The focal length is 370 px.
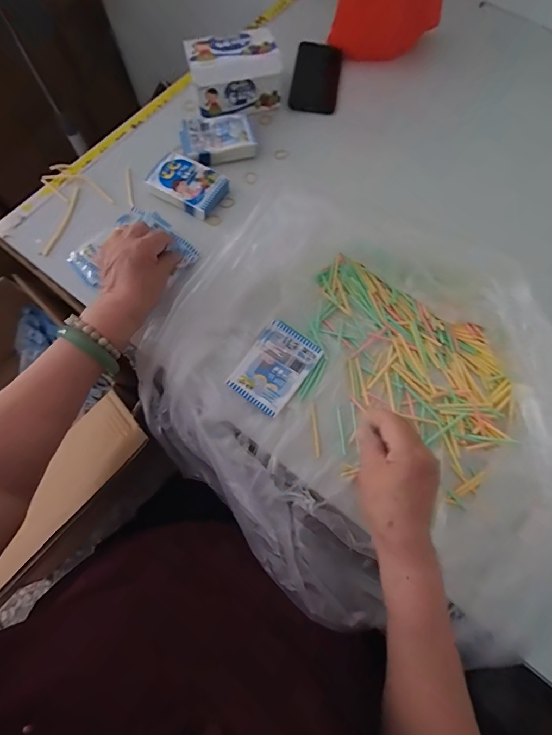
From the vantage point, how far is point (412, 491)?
308mm

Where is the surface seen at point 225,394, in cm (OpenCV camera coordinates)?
(-6.0, 3.3, 43.8)

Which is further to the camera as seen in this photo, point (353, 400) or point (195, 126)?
point (195, 126)

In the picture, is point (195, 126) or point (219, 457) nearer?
point (219, 457)

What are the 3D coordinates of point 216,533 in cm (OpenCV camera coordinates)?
(-7.3, 20.5, 45.2)

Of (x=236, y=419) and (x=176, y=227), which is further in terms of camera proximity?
(x=176, y=227)

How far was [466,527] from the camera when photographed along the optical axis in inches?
15.13

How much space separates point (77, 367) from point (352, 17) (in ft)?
2.183

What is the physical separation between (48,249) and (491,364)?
2.010 ft

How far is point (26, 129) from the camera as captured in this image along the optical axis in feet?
3.291

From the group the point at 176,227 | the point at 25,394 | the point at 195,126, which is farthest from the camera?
the point at 176,227

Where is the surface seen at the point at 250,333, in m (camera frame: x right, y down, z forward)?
(-0.033, -0.043, 0.462)

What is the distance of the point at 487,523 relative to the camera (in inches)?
14.97

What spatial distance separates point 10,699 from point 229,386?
0.988 feet

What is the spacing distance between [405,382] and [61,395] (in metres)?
0.382

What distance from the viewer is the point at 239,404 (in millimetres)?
437

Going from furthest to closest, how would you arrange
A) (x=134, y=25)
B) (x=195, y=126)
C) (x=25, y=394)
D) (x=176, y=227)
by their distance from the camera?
1. (x=134, y=25)
2. (x=176, y=227)
3. (x=195, y=126)
4. (x=25, y=394)

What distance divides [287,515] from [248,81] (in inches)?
23.76

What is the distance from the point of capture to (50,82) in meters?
0.975

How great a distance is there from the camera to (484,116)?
721 mm

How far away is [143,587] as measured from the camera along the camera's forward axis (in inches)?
16.26

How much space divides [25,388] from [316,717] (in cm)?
41.9

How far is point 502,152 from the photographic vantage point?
0.728m
